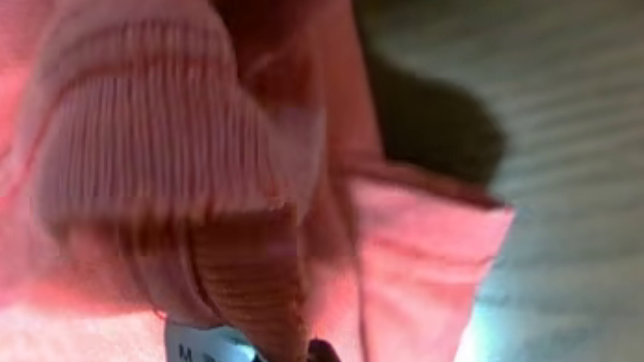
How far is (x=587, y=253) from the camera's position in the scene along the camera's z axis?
0.511ft

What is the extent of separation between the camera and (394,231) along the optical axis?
13.9cm

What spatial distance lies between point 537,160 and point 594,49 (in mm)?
28

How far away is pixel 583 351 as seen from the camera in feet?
0.544

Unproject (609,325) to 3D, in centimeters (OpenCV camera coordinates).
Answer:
(7.6, 3.8, 16.2)

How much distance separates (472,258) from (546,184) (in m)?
0.026

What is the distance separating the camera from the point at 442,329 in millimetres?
150

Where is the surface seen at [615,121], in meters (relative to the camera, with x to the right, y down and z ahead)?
(0.068, -0.014, 0.144)

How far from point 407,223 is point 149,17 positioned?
74mm

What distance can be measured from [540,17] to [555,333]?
8.3 centimetres

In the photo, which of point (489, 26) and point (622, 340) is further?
point (622, 340)

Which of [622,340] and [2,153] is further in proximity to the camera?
[622,340]

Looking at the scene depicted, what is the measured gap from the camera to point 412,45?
0.141 metres

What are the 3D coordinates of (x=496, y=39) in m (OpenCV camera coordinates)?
(0.040, -0.032, 0.139)

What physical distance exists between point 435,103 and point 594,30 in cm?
3.8

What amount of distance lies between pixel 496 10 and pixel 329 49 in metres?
0.041

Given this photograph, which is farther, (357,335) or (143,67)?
(357,335)

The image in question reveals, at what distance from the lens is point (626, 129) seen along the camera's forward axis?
144 mm

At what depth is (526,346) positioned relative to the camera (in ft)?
0.548

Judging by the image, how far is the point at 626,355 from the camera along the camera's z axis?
165mm

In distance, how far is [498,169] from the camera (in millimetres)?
150

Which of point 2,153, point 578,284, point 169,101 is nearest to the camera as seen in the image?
point 169,101

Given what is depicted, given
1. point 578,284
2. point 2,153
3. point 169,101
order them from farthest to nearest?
point 578,284, point 2,153, point 169,101
